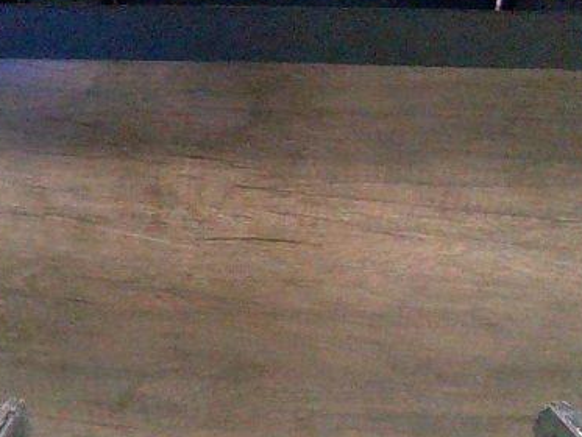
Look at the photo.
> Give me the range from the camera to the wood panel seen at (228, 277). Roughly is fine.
About 17 in.
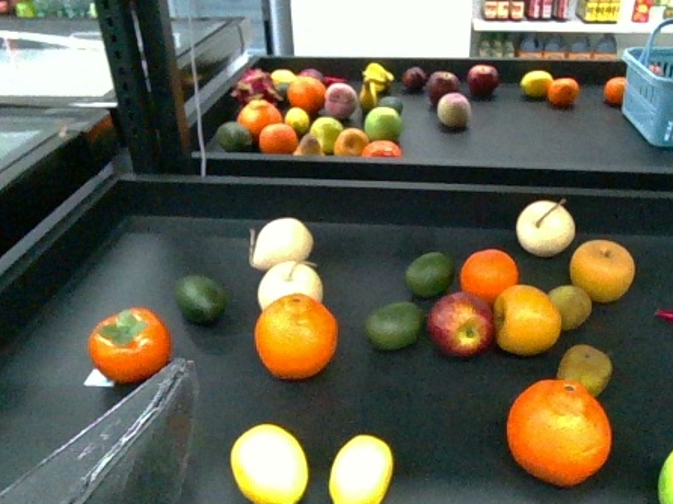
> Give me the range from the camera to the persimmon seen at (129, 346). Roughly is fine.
About 28 in.
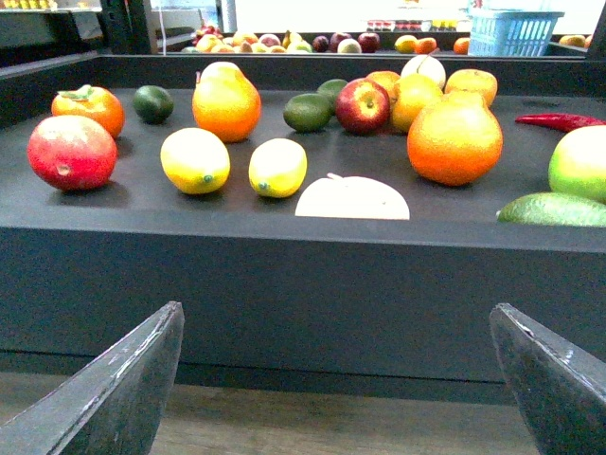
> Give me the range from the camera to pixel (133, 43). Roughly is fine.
About 42 in.
